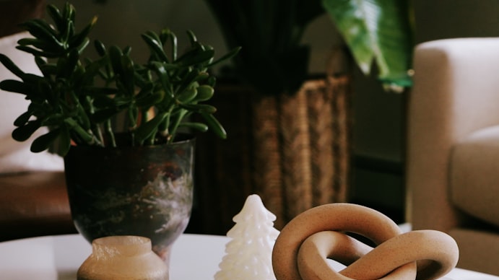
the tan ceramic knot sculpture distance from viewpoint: 1.23 meters
